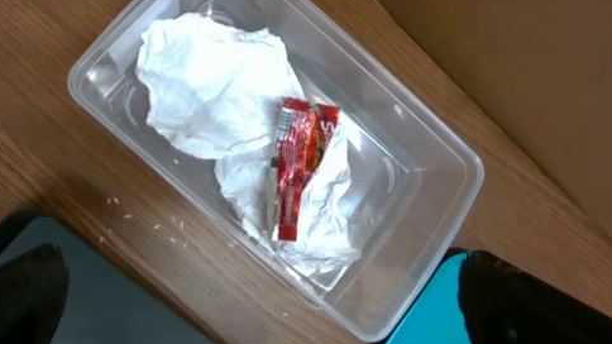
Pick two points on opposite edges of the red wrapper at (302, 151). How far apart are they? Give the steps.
True span ≈ 13.1 cm
Opposite edges: (286, 239), (311, 103)
Apparent span = sqrt((311 - 286)^2 + (239 - 103)^2) = 138 px
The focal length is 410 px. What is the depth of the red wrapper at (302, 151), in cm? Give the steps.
Distance from the camera = focal length * true span / apparent span = 410 * 13.1 / 138 = 38.9 cm
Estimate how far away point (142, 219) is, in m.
0.39
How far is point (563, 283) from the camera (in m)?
0.48
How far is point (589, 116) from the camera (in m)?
0.39
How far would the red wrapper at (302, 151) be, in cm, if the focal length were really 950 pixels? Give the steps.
Distance from the camera = focal length * true span / apparent span = 950 * 13.1 / 138 = 90.2 cm
